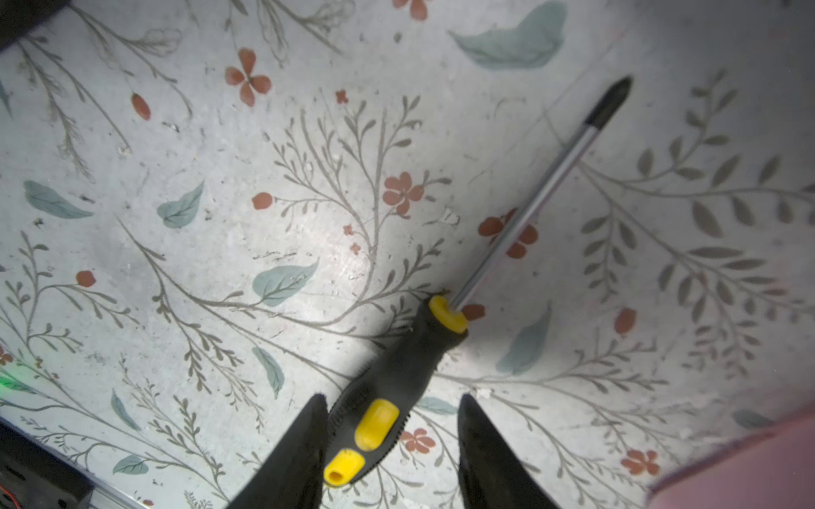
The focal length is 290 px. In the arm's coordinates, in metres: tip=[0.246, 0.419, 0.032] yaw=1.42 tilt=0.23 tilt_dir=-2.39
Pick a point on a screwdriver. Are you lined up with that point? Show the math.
Screwdriver: pixel (397, 374)
Going straight down, the gripper lands at: (391, 404)
Error right in the image ≈ 0.002 m
Error up in the image ≈ 0.009 m
Image right, in the arm's axes = (cos(yaw), sin(yaw)) = (cos(1.42), sin(1.42)) = (0.150, 0.989)
Image up, in the arm's axes = (-sin(yaw), cos(yaw)) = (-0.989, 0.150)
Move = error right * image right + error up * image up = 0.002 * (0.150, 0.989) + 0.009 * (-0.989, 0.150) = (-0.009, 0.003) m
Target = tip + move = (0.246, 0.419) + (-0.009, 0.003) = (0.237, 0.422) m
Distance to move = sqrt((-0.009)^2 + 0.003^2) = 0.009 m
Lined up (within 0.02 m)? 0.009 < 0.02, so yes
